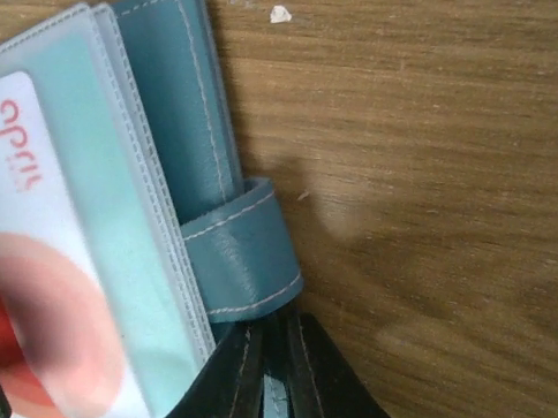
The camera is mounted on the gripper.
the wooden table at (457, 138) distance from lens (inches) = 2.9
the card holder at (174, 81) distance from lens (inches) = 3.3
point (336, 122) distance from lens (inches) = 3.3
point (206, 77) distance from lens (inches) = 3.2
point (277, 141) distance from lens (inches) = 3.5
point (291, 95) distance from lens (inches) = 3.3
